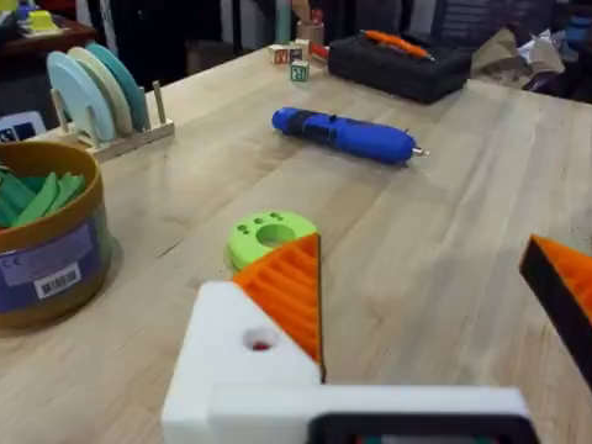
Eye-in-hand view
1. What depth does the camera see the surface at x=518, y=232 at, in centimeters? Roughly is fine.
Around 48 centimeters.
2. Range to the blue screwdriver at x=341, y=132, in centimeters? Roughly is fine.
Looks like 60 centimeters.
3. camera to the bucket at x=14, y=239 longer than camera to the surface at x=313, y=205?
no
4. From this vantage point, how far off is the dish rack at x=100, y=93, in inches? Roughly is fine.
21 inches, roughly.
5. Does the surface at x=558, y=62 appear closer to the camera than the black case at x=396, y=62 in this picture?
no
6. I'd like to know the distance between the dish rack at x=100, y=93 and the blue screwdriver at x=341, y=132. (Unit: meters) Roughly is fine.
Somewhere around 0.29 meters.
